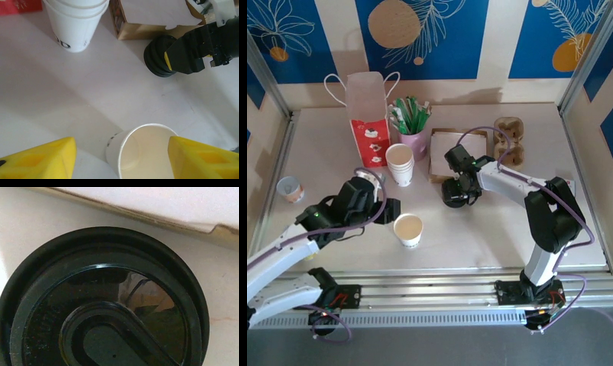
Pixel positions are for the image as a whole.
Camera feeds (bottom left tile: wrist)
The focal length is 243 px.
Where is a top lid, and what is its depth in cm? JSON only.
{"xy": [105, 345], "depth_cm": 8.5}
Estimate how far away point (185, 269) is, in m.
0.096
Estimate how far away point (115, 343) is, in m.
0.085
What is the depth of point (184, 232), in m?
0.117
